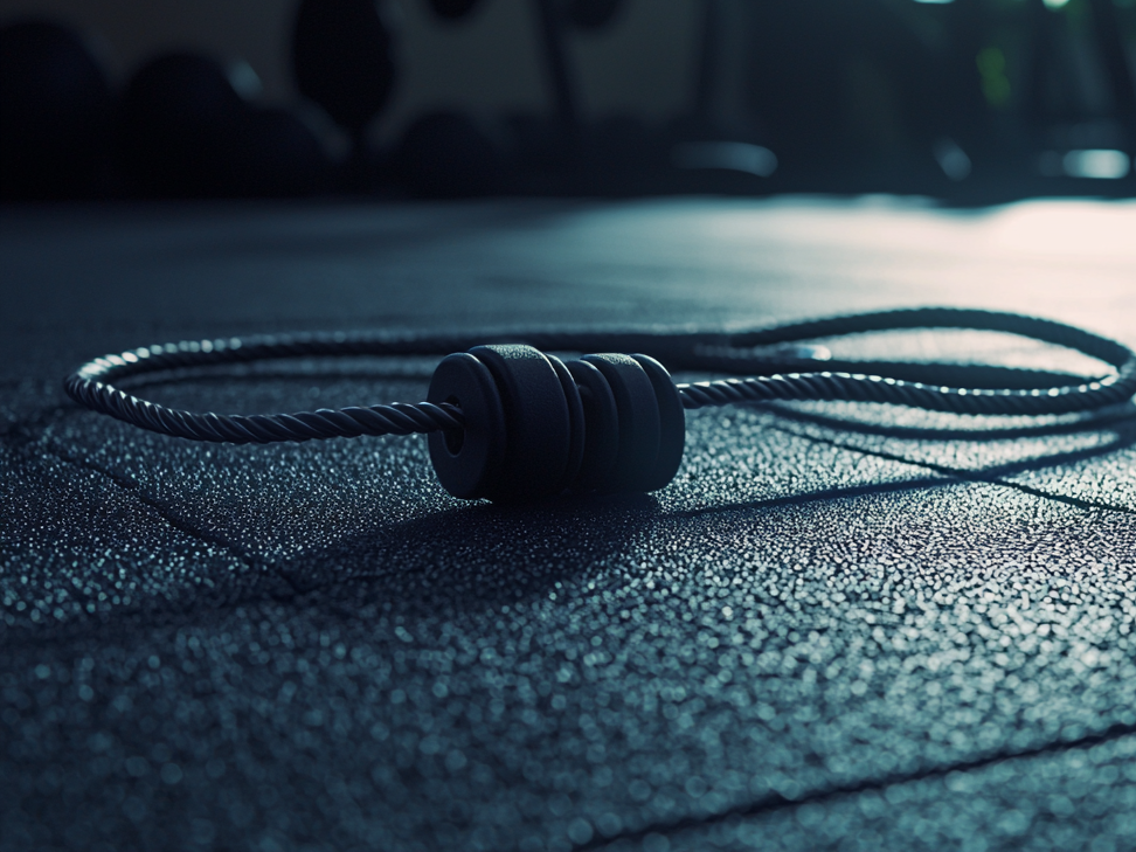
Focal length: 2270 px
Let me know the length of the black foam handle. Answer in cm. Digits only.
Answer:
10.8
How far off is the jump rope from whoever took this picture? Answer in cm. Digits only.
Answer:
96.5
